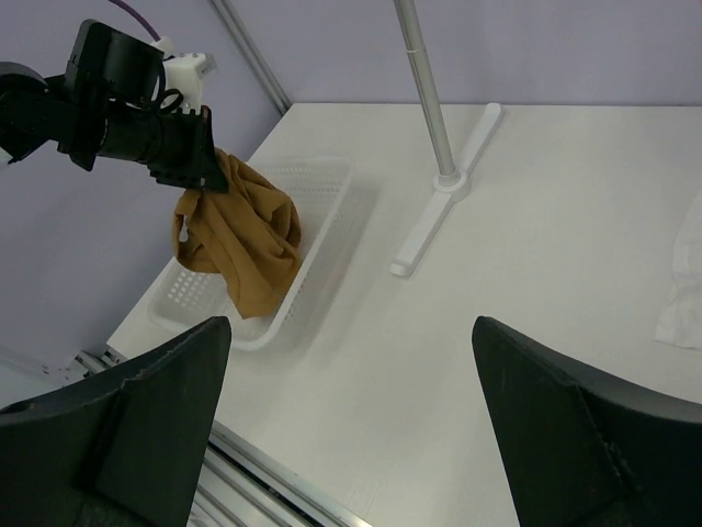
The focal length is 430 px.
Input: Could you tell me how far apart the surface at (450,211) and the surface at (545,204) really are? Tell me briefly.
Output: About 141 millimetres.
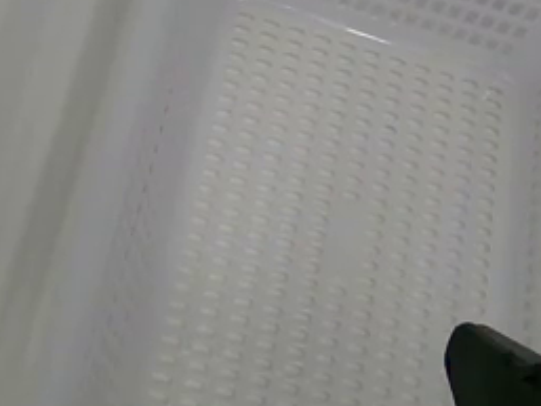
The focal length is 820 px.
Input: Could you tell me how far apart the surface at (230,221) and the surface at (451,59) really are? Tell me briefly.
Output: About 179 millimetres.
